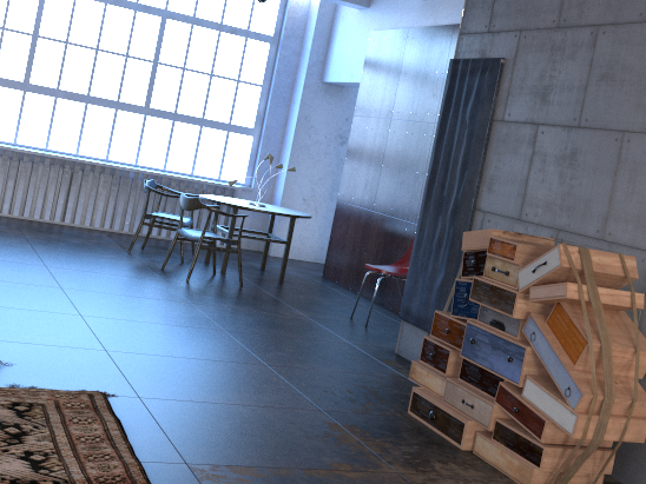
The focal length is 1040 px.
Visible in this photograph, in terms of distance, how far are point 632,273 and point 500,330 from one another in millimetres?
871

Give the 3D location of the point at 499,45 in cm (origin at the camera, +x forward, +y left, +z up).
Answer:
(794, -136, 152)

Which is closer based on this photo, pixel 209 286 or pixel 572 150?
pixel 572 150

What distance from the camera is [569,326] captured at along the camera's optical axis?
545cm

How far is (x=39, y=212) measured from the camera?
44.6 ft

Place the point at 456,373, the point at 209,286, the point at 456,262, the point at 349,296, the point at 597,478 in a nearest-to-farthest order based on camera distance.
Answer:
the point at 597,478 → the point at 456,373 → the point at 456,262 → the point at 209,286 → the point at 349,296

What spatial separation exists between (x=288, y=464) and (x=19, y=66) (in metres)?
9.70

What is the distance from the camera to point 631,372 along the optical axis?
549cm

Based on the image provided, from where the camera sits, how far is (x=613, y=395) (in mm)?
5243

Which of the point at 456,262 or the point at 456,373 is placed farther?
the point at 456,262

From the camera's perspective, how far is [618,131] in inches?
252

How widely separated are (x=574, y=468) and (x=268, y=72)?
10.2 meters

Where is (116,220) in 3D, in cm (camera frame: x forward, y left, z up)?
(1393, 266, 29)

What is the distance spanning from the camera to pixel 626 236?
243 inches

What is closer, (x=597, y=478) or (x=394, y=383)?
(x=597, y=478)

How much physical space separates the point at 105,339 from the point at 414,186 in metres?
4.77

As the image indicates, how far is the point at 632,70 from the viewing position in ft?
20.8

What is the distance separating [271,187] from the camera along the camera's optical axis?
14846 millimetres

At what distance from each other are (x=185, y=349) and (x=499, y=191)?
8.24 ft

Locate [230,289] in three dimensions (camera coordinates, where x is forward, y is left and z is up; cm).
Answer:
(1076, 92, -47)

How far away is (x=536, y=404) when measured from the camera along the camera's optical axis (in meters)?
5.54

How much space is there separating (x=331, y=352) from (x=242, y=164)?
685cm

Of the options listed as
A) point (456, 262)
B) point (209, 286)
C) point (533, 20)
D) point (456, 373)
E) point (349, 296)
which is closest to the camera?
point (456, 373)
